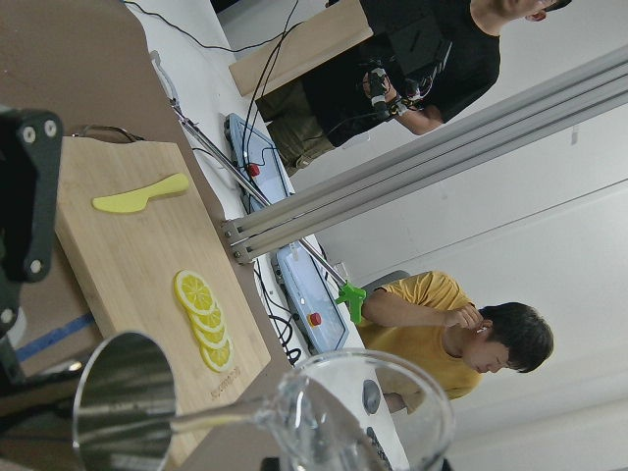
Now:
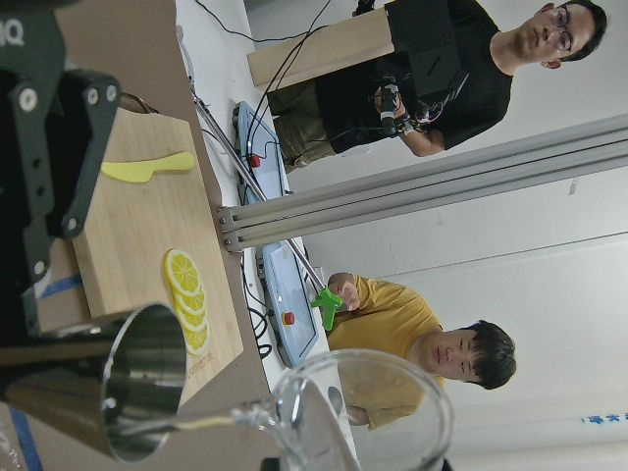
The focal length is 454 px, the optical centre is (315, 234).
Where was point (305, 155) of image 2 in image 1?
[305, 154]
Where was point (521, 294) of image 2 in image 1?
[549, 254]
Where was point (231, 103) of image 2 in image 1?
[220, 117]
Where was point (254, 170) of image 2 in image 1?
[255, 178]
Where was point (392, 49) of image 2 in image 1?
[370, 33]
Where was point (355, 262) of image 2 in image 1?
[374, 251]
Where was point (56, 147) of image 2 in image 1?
[5, 192]
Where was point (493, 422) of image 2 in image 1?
[542, 387]
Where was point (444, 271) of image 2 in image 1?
[467, 244]
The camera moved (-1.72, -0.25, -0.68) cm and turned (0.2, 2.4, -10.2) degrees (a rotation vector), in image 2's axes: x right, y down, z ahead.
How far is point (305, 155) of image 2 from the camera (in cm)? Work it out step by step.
Match in image 1: (305, 154)
Lens distortion: small
Without the rotation = (305, 154) rotated by (-0.2, -2.4, 10.2) degrees = (300, 153)
Parallax in x = 300 − 305 = -5 px, too small to triangulate
Depth by eye ≈ 168.6 cm
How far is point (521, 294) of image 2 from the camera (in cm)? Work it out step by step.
Match in image 1: (549, 254)
Lens distortion: small
Without the rotation = (549, 254) rotated by (-0.2, -2.4, 10.2) degrees = (518, 294)
Parallax in x = 518 − 521 = -3 px, too small to triangulate
Depth by eye ≈ 242.2 cm
